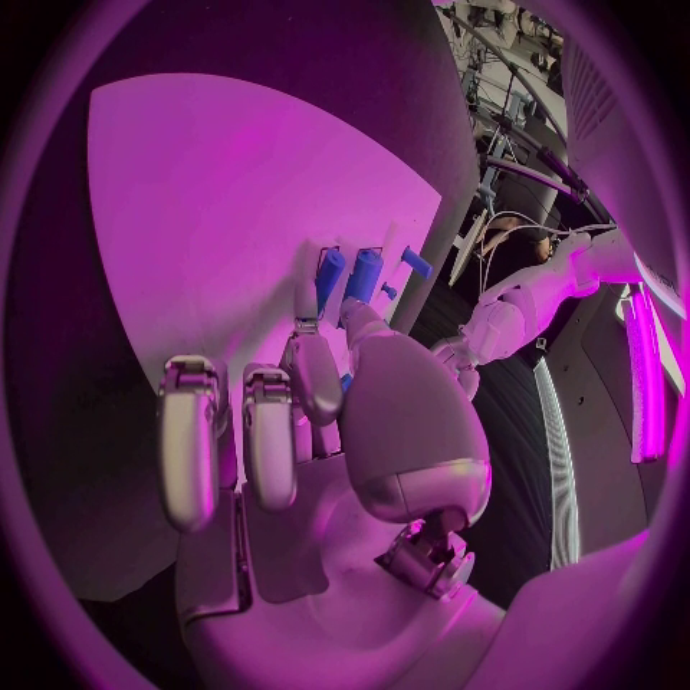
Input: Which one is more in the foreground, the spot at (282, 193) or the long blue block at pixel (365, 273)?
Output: The spot at (282, 193)
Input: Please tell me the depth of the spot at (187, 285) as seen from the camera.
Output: About 7.5 cm
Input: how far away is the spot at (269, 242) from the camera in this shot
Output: About 10.2 cm
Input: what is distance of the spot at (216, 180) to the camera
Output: About 6.3 cm
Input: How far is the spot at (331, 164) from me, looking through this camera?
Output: About 10.3 cm
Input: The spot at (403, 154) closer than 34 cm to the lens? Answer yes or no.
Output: Yes
